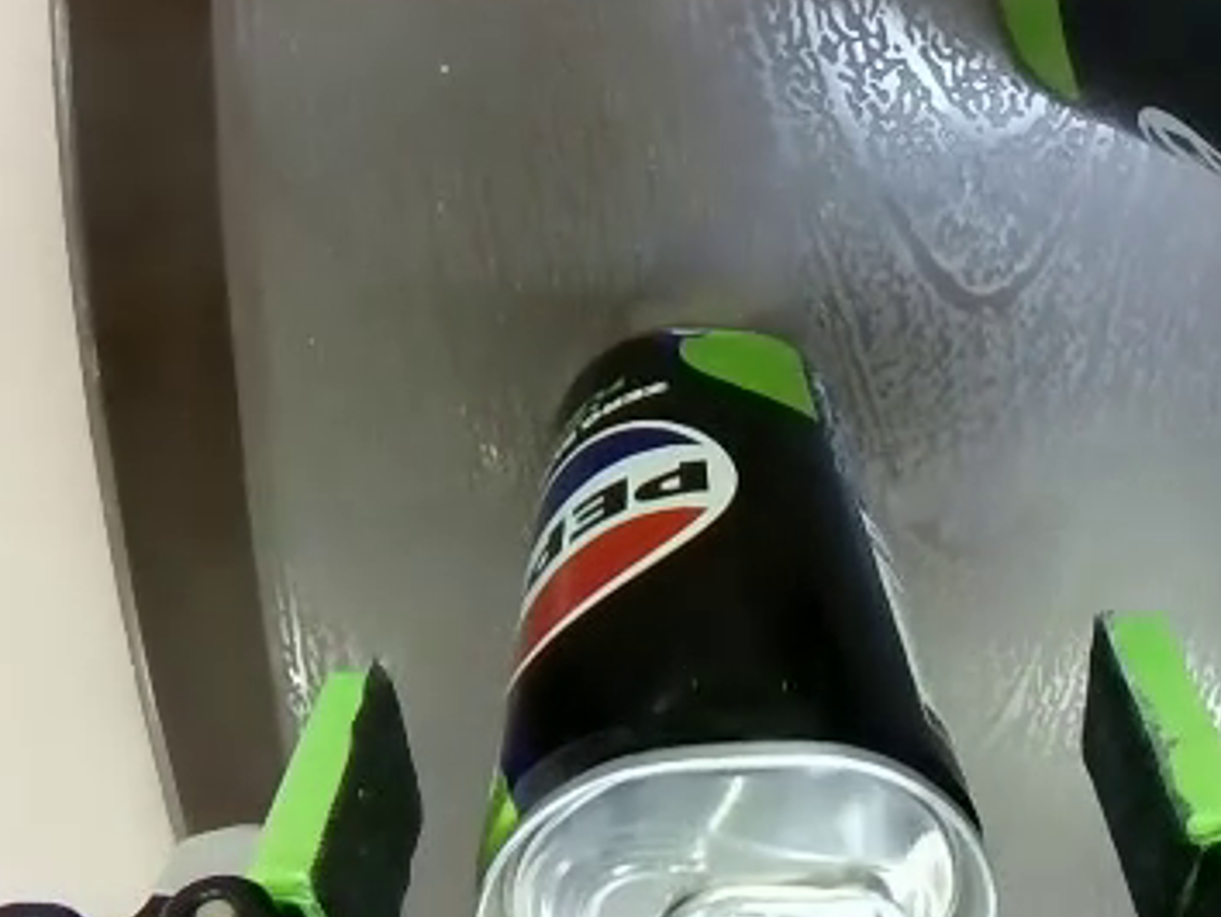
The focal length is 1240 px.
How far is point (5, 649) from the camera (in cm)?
23.7
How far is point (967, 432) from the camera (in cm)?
23.0
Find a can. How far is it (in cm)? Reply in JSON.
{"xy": [736, 880], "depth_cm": 11.5}
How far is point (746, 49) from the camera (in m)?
0.20
